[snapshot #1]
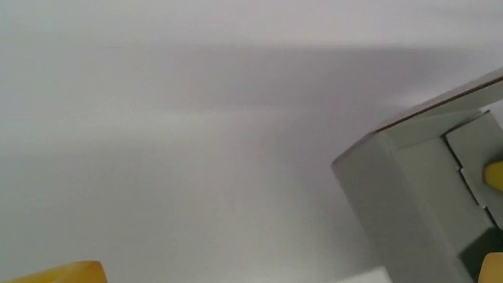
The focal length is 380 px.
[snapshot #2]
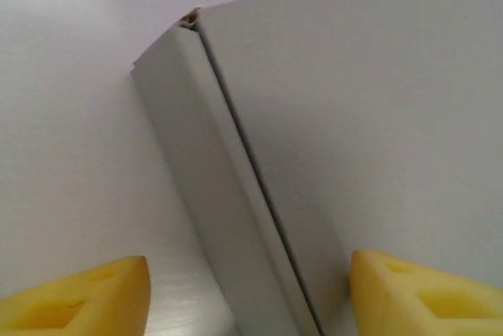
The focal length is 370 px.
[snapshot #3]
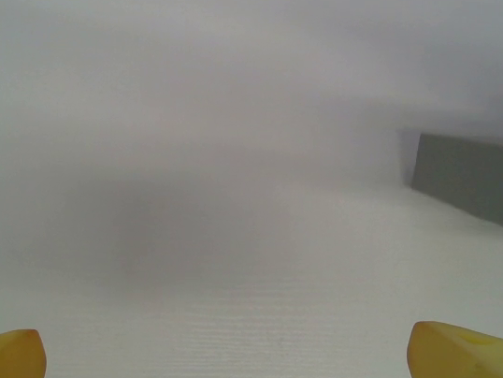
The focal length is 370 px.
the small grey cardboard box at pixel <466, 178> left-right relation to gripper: right
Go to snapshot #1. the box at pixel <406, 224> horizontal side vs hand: right
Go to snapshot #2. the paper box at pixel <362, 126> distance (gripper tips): 2.0 inches
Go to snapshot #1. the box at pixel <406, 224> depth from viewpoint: 7.4 inches
